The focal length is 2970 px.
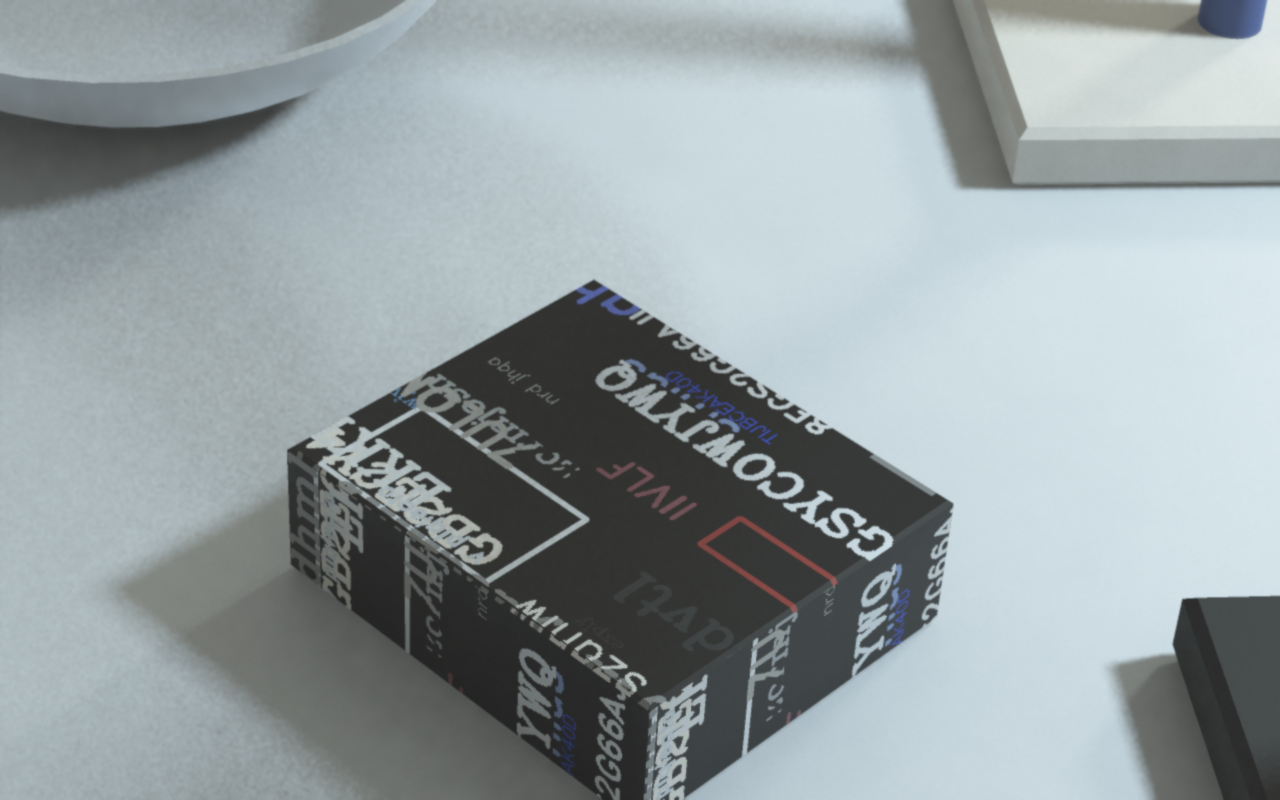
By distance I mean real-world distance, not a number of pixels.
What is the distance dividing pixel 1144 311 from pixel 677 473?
0.454 feet

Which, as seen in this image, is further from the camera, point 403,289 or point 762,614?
point 403,289

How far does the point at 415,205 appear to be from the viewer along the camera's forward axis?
631 mm

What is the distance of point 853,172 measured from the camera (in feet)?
2.13

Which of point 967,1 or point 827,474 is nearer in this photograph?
point 827,474

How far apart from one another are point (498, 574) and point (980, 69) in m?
0.23

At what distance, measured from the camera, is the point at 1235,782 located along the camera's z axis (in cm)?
49.4

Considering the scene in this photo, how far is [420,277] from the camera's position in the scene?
611 millimetres

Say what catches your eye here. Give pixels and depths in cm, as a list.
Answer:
- box (617,543): 50.5 cm

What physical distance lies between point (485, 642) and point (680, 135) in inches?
7.40

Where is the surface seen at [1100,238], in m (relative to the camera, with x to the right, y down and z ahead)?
(0.098, -0.034, 0.633)

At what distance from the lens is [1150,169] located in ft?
2.12

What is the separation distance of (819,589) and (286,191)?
187 millimetres

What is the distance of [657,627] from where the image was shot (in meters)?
0.49

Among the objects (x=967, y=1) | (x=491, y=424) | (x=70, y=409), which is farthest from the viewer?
(x=967, y=1)

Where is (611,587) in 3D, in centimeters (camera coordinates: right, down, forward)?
(-0.5, 3.1, 49.6)

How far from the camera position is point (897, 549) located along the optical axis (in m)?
0.51

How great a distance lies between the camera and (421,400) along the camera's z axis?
0.53 meters
